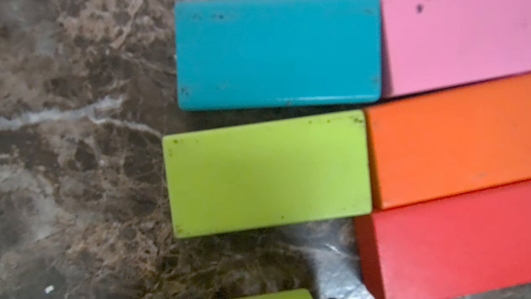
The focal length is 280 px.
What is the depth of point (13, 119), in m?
0.099
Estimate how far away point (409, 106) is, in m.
0.083
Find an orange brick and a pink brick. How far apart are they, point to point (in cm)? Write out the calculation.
Orange brick: at (490, 134), depth ~ 8.3 cm
Pink brick: at (510, 21), depth ~ 8.1 cm
Difference in the image plane ~ 3.1 cm
Depth difference = 8.3 - 8.1 = 0.2 cm
Distance = sqrt(difference in the image plane**2 + depth difference**2) = sqrt(3.1**2 + 0.2**2) = 3.1 cm
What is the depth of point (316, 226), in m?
0.100
